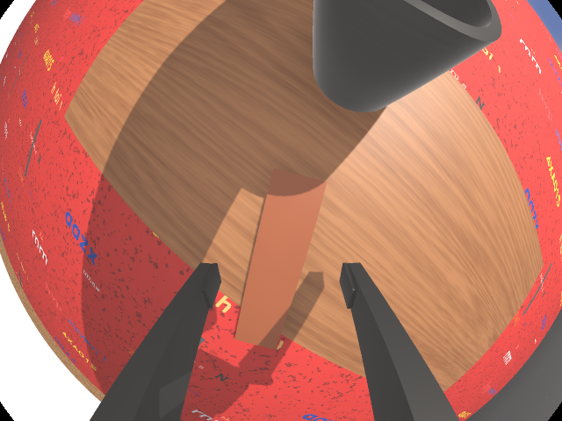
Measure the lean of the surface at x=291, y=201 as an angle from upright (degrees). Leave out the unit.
90
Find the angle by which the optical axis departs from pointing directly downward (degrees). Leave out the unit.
8
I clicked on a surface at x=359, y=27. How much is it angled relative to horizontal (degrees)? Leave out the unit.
89
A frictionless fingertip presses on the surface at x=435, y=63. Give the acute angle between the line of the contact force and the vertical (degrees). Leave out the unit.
89
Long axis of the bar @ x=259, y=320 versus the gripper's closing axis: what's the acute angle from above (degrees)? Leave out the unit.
75
